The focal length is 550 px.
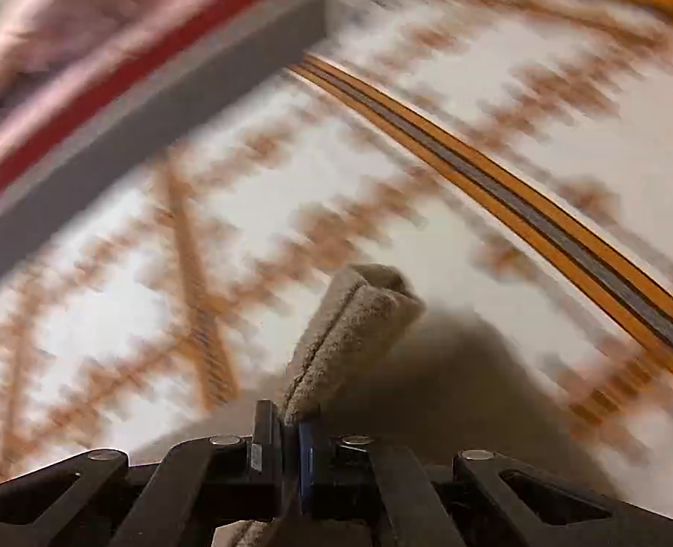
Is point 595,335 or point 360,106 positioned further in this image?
point 360,106

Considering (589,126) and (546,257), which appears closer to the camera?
(546,257)

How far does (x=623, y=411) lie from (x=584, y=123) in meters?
0.204

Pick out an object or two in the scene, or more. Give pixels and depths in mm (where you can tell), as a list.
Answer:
- bedspread [507, 141]: 348 mm
- grey pants [346, 333]

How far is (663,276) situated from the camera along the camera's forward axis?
23.1cm

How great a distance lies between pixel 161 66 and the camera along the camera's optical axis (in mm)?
1025

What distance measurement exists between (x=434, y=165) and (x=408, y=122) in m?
0.069

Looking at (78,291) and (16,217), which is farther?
(16,217)

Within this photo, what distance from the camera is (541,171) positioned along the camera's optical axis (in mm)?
315

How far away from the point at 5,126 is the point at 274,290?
1070mm

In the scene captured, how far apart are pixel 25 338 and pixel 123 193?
0.201 meters

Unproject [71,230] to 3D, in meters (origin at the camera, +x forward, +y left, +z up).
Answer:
(0.575, 0.302, 0.051)

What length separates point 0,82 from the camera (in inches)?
41.80

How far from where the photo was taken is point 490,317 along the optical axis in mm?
262

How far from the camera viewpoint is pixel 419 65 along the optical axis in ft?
1.563

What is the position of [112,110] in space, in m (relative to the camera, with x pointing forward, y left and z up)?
(1.017, 0.450, 0.335)

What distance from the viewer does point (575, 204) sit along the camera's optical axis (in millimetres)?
285

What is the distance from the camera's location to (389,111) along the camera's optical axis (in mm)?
440
